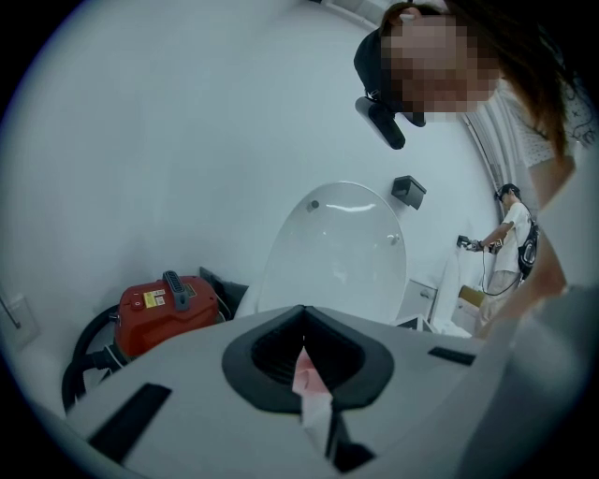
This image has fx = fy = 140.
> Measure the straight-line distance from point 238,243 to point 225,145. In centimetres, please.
41.7
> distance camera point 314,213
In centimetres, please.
26.5
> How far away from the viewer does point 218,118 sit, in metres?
0.438
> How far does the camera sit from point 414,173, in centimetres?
69.3
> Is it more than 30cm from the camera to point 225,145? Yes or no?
yes
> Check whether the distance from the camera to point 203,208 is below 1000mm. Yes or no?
yes
